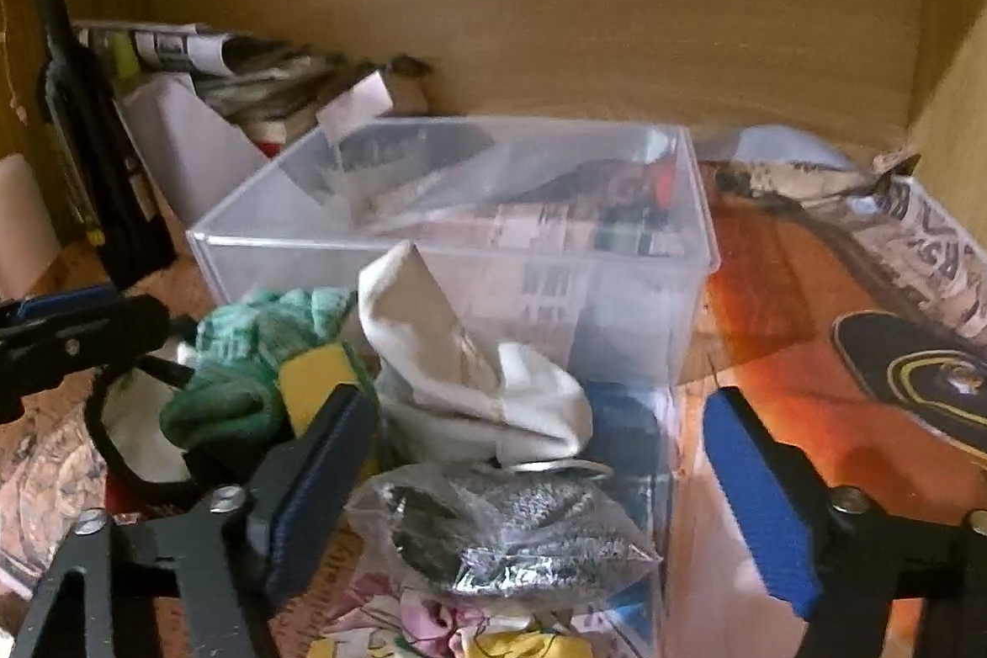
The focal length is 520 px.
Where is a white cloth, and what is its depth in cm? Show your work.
Pixel: (453, 402)
Edges: (358, 305), (542, 460)
Span in the image = sqrt((542 - 358)**2 + (460 - 305)**2) = 241 px
Real span ~ 8.2 cm
Distance = focal length * real span / span in the image = 520 * 8.2 / 241 = 17.7 cm
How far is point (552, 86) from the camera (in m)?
0.419
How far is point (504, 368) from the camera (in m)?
0.196
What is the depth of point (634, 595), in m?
0.138
